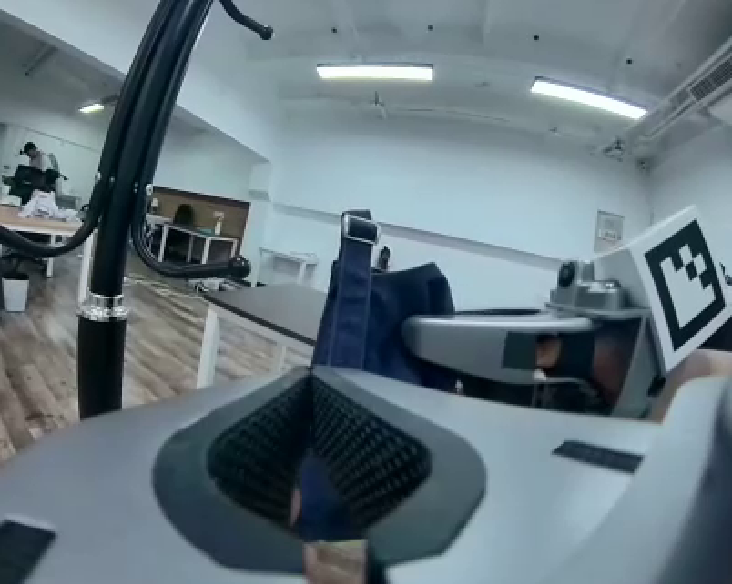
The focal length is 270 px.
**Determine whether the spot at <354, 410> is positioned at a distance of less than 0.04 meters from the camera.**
No

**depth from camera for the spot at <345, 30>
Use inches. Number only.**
78

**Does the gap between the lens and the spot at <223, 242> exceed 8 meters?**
No

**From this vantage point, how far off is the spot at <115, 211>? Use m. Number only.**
0.17

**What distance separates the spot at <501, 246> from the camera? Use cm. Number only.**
348

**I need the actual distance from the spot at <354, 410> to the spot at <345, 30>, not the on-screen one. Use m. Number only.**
3.22

